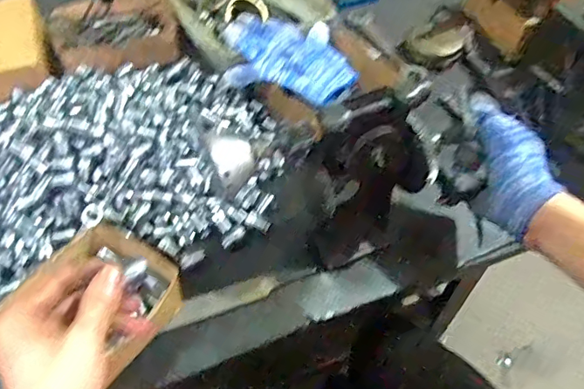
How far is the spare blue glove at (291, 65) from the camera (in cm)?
62.0
